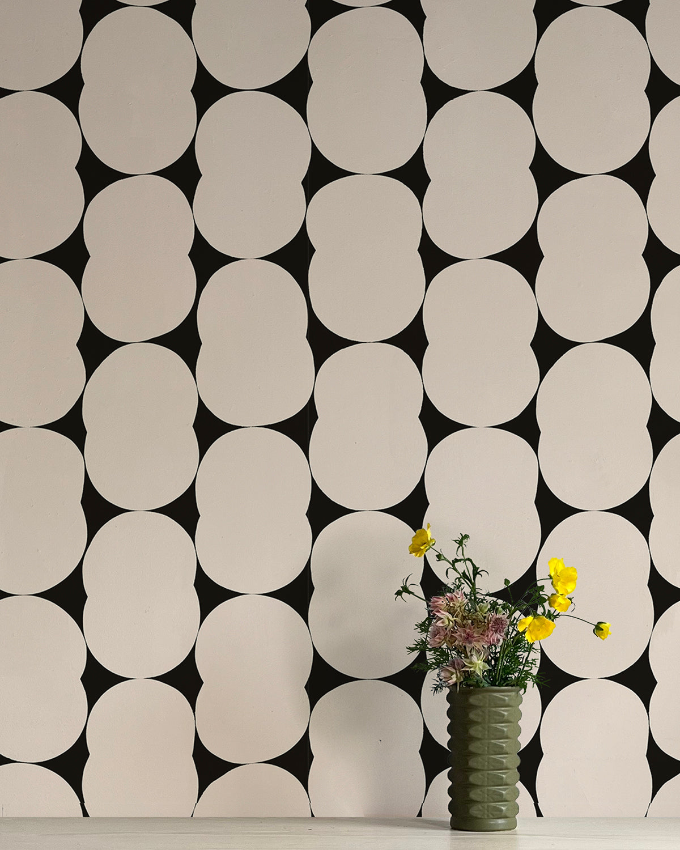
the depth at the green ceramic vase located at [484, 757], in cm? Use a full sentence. The green ceramic vase located at [484, 757] sits 178.3cm from the camera.
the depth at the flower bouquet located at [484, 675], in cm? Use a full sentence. The flower bouquet located at [484, 675] sits 181.3cm from the camera.
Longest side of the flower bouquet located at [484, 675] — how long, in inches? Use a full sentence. The maximum extent of the flower bouquet located at [484, 675] is roughly 16.4in.
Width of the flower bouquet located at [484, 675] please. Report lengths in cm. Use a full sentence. The estimated width of the flower bouquet located at [484, 675] is 27.5cm.
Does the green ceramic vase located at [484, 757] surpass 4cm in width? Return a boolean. true
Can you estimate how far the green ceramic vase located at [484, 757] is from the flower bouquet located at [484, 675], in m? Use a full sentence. In the real scene, the flower bouquet located at [484, 675] and the green ceramic vase located at [484, 757] are separated by 0.113m, point to point.
